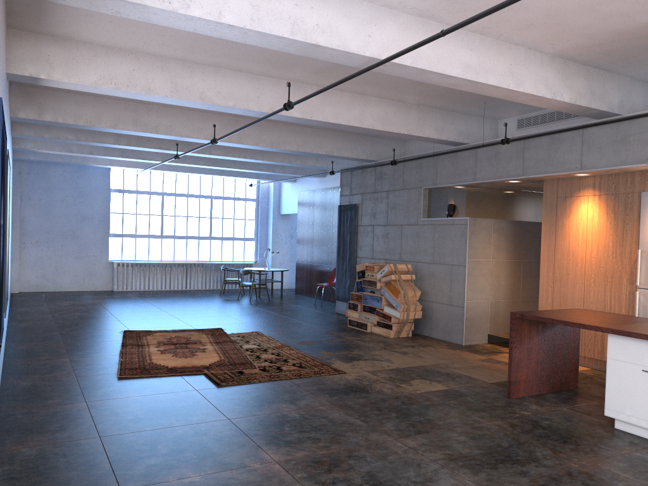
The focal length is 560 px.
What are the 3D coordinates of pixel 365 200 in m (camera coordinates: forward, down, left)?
(12.11, -1.17, -0.38)

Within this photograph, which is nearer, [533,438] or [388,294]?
[533,438]

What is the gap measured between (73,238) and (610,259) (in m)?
14.1

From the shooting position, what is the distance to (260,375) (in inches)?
269

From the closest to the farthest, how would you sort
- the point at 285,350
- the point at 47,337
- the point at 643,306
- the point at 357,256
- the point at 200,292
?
1. the point at 643,306
2. the point at 285,350
3. the point at 47,337
4. the point at 357,256
5. the point at 200,292

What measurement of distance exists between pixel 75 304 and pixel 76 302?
0.39m

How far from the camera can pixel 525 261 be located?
1006 cm

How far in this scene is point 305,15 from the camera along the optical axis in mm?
5026

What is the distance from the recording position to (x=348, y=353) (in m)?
8.42

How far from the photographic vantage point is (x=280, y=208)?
61.1ft

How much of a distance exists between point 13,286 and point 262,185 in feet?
25.7

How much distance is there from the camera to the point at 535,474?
417 centimetres

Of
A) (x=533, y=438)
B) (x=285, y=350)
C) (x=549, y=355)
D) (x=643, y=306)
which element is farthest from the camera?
(x=285, y=350)

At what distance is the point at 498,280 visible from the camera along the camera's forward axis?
383 inches

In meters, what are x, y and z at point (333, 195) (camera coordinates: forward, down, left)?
(15.42, -1.64, 0.39)

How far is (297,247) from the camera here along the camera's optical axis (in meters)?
17.4

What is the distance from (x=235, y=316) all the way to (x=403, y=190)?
4.47 metres

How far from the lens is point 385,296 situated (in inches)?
397

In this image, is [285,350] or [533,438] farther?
[285,350]

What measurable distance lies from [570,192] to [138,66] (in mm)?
6168

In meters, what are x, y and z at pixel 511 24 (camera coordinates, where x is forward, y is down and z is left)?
(5.78, -2.37, -1.69)

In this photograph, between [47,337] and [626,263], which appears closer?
[626,263]

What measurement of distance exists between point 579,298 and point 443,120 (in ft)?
12.1
